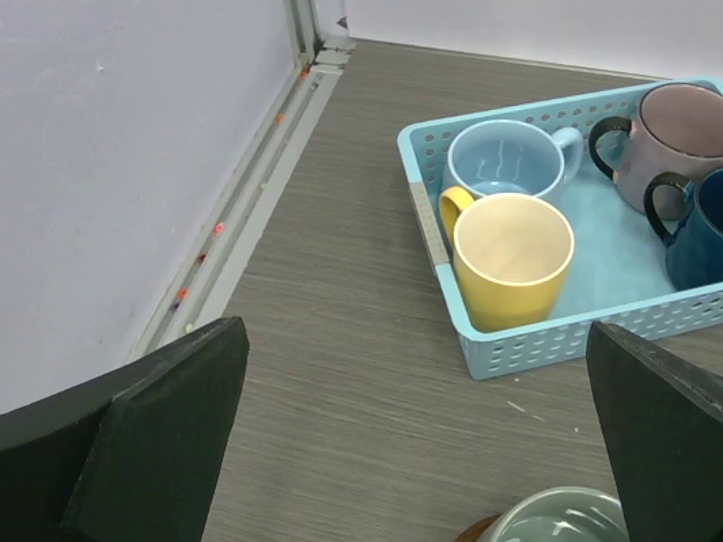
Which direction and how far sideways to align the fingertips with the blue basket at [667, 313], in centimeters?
right: 17.5
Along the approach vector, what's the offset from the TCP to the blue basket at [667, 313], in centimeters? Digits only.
15.6
